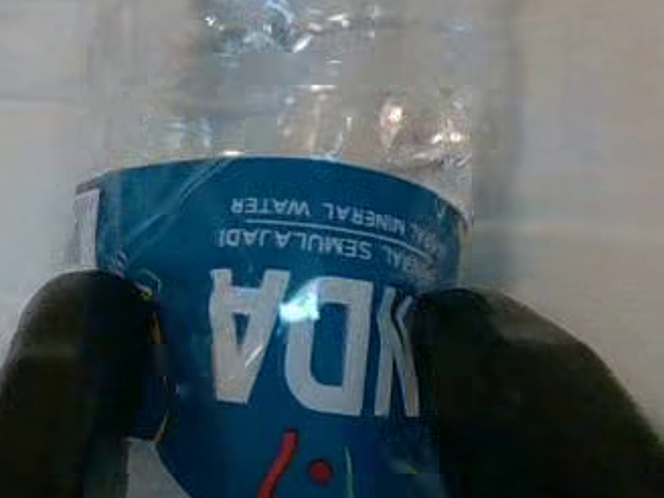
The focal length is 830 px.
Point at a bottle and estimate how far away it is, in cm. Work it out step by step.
Pixel: (290, 59)
Opposite edges: (77, 241), (457, 249)
Size in the image = sqrt((457 - 77)^2 + (249 - 241)^2) = 380 px
Real size ≈ 5.0 cm
Depth = focal length * real size / size in the image = 830 * 5.0 / 380 = 10.9 cm
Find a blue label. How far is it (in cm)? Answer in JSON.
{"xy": [286, 268], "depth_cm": 9.4}
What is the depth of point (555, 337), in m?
0.083
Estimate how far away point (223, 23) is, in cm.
13.0
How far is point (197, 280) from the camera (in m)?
0.096
